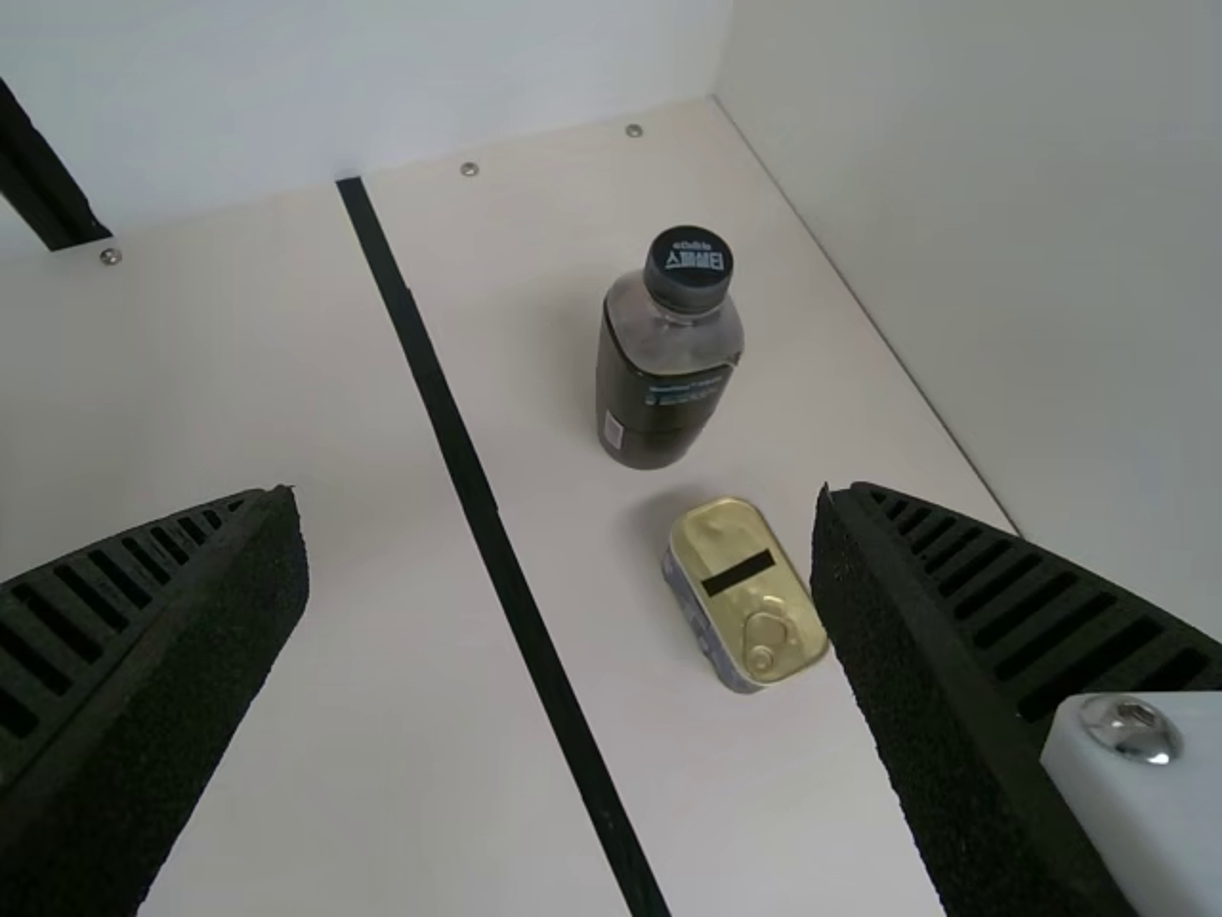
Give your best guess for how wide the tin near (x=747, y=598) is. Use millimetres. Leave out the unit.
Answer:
64
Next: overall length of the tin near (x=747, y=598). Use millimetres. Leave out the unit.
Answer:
100
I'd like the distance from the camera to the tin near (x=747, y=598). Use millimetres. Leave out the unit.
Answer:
398
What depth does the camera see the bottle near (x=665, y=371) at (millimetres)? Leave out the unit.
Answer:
369
